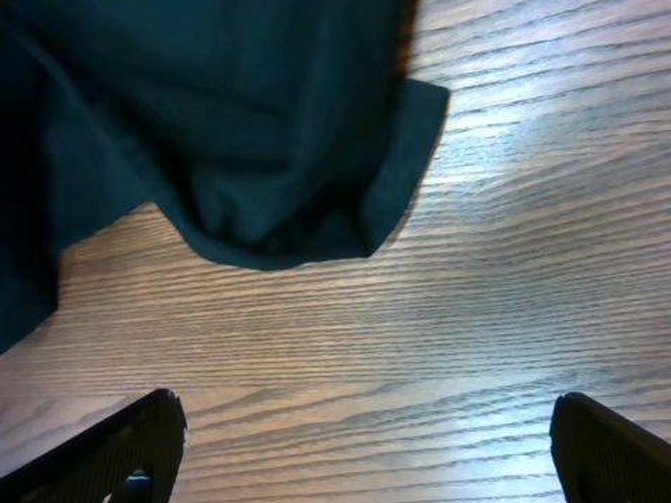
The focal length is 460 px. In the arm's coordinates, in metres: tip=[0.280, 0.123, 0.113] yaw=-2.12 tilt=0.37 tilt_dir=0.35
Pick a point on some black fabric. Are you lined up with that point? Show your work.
Black fabric: at (228, 111)
Where the gripper would land: (445, 273)
Offset right in the picture ≈ -0.111 m
Offset up in the picture ≈ 0.075 m
Picture right, in the arm's axes = (cos(yaw), sin(yaw)) = (cos(-2.12), sin(-2.12)) = (-0.522, -0.853)
Picture up, in the arm's axes = (-sin(yaw), cos(yaw)) = (0.853, -0.522)
Move = offset right * picture right + offset up * picture up = -0.111 * (-0.522, -0.853) + 0.075 * (0.853, -0.522) = (0.122, 0.056) m
Target = tip + move = (0.280, 0.123) + (0.122, 0.056) = (0.402, 0.179) m
Length of the move = sqrt(0.122^2 + 0.056^2) = 0.134 m
Lined up (within 0.02 m)? 0.134 >= 0.02, so no
